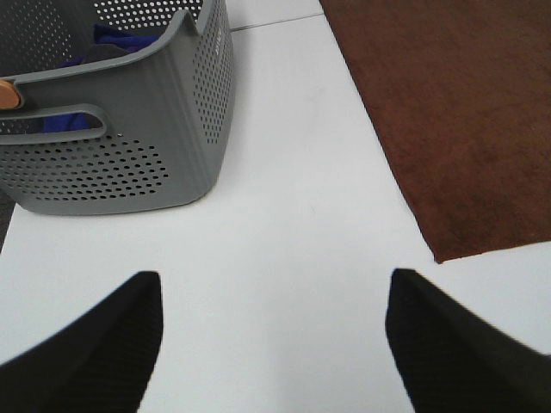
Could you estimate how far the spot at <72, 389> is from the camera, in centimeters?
6.9 cm.
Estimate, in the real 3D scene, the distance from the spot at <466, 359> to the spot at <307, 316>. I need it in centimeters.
30.4 cm.
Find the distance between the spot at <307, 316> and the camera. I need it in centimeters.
37.2 cm.
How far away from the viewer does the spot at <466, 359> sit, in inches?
3.1 in.
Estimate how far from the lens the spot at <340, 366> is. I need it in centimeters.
34.2 cm.
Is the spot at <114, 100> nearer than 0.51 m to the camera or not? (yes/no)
Yes.
